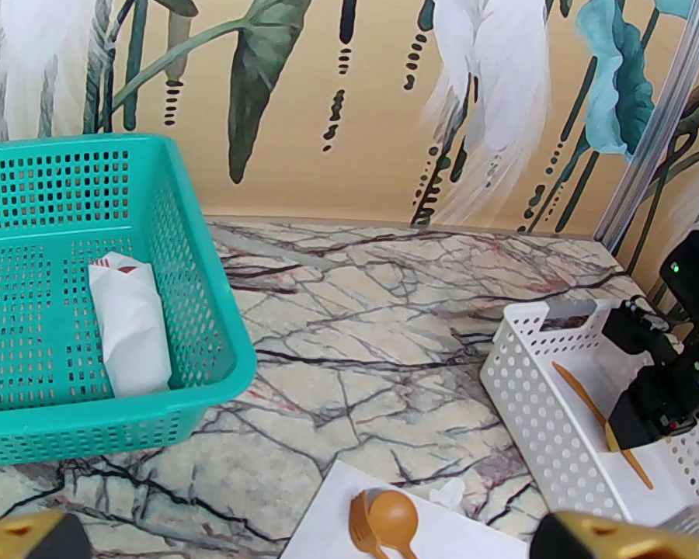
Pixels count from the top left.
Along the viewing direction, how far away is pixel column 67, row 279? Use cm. 45.2 cm
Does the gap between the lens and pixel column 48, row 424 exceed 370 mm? no
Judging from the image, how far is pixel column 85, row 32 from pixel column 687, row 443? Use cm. 76.2 cm
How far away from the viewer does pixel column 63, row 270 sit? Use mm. 459 mm
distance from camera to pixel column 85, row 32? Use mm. 430 mm
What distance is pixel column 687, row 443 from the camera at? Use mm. 439 mm
